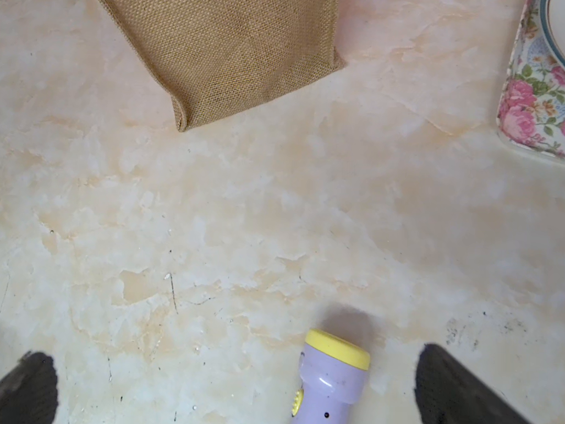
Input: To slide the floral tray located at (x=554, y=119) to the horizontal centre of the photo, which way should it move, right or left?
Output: Left.
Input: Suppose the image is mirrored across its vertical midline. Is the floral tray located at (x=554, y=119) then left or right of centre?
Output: Left.
